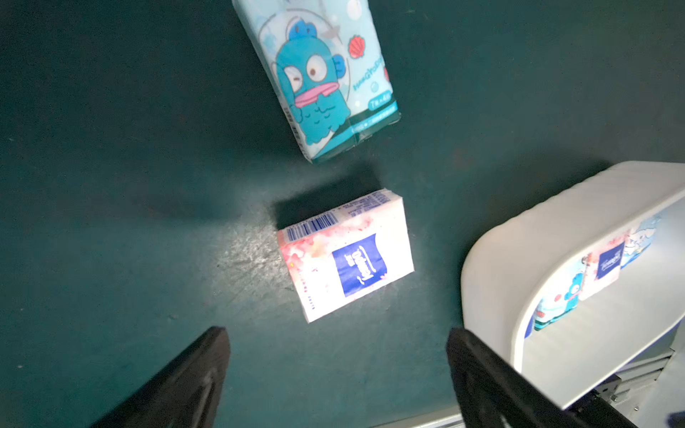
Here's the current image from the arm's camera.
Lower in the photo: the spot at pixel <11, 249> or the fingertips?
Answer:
The fingertips are lower in the photo.
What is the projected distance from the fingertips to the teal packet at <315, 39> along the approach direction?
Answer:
Still 5.3 cm.
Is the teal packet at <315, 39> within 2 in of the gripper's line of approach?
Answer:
No.
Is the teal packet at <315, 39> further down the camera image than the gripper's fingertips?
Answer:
No.
